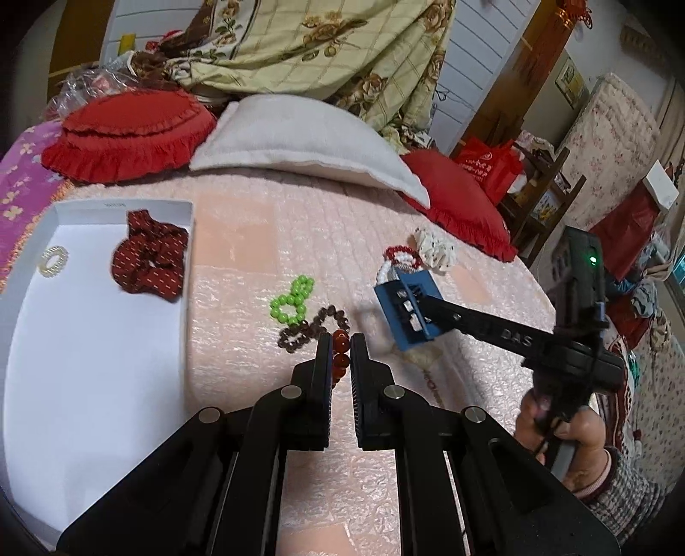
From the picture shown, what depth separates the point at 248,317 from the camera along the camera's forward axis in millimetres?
234

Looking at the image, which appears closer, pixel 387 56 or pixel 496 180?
pixel 387 56

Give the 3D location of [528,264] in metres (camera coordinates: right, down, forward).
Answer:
(1.138, -0.088, 1.284)

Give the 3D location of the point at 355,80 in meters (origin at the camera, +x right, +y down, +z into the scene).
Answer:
(0.062, -0.716, 0.749)

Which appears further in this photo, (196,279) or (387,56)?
(387,56)

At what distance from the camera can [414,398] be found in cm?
7.5

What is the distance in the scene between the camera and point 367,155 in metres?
0.416

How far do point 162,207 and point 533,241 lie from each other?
5.530 ft

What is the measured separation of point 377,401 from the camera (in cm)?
7.6

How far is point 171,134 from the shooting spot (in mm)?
293

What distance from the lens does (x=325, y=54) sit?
0.633 m

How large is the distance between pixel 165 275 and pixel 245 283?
84 millimetres

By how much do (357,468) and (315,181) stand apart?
1.447 ft

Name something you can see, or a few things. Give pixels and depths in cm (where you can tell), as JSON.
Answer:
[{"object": "pearl ring-shaped hair tie", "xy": [52, 261]}, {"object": "green bead bracelet", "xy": [293, 300]}, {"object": "red dotted scrunchie", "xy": [150, 259], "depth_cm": 19.5}, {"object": "white tray", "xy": [86, 342]}, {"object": "clip", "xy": [409, 306]}, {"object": "brown bead bracelet", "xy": [313, 327]}]

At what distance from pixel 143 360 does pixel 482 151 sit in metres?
1.529

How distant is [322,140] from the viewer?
1.273 feet

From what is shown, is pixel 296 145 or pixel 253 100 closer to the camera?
pixel 296 145

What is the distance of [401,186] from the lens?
1.452 ft
